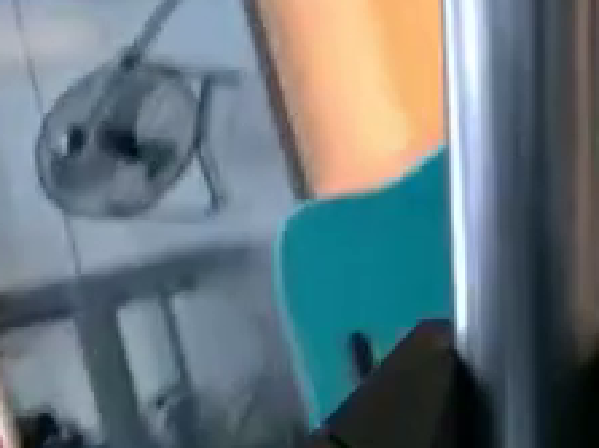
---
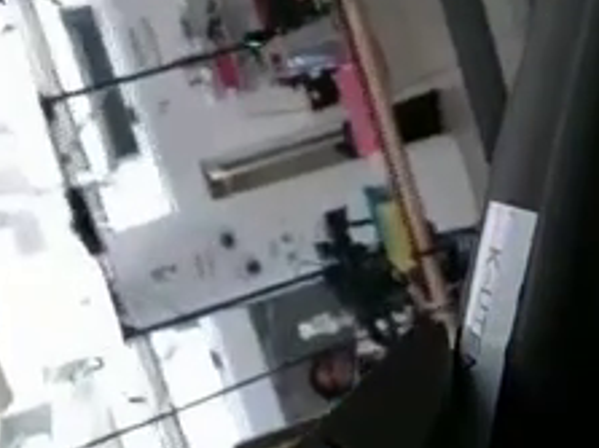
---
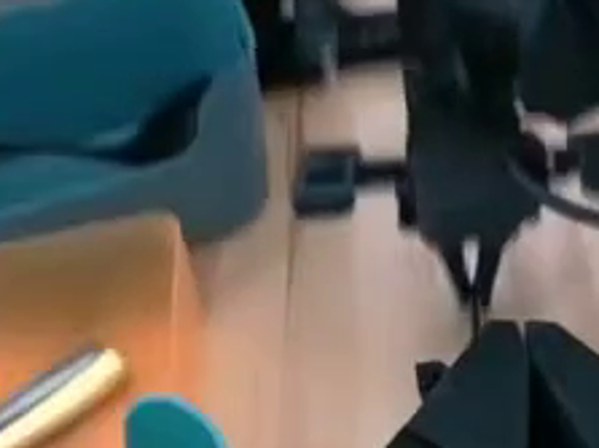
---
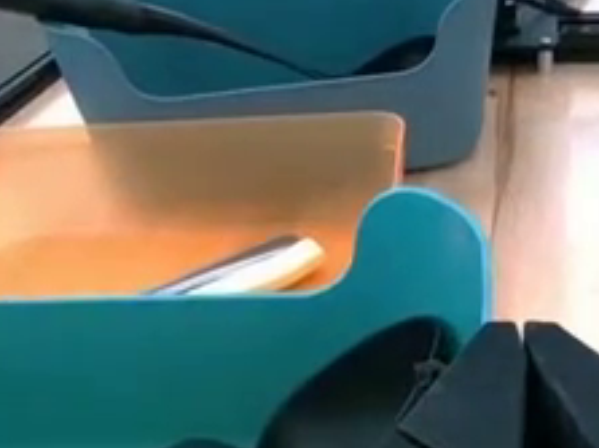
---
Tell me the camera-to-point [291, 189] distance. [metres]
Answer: 0.52 m
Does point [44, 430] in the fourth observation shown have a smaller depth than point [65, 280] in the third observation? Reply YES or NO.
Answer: YES
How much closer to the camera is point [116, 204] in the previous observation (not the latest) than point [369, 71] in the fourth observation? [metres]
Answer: 0.11 m
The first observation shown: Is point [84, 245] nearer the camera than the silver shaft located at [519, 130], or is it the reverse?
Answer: the silver shaft located at [519, 130]
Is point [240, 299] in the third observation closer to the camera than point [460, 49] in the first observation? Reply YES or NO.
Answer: NO
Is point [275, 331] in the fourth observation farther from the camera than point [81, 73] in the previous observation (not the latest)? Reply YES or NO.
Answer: NO
